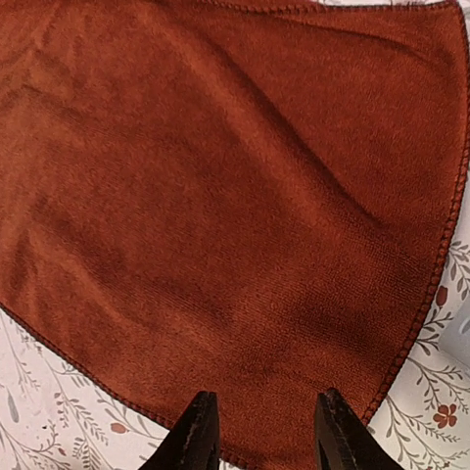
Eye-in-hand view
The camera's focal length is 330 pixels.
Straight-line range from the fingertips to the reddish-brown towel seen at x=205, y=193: 0.105 metres.
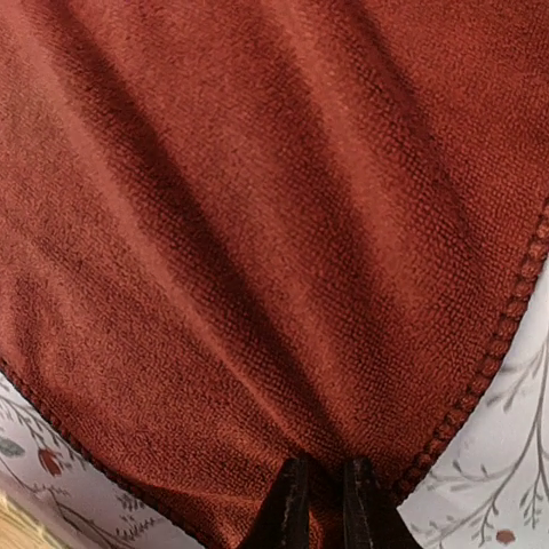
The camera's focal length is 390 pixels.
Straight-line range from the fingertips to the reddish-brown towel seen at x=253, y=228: 0.065 metres.
